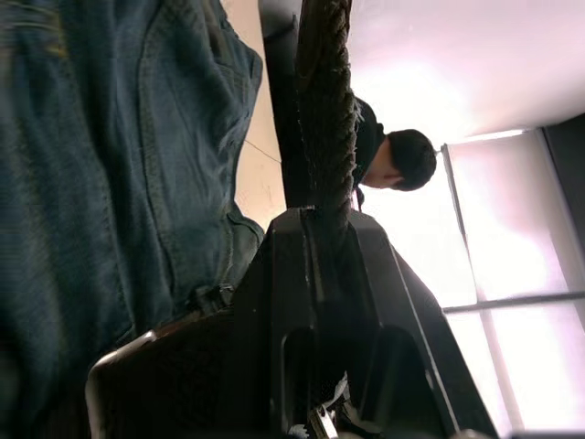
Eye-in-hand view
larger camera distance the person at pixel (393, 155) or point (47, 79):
person at pixel (393, 155)
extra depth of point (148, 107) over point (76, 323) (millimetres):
74
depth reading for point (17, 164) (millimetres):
123
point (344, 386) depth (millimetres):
70
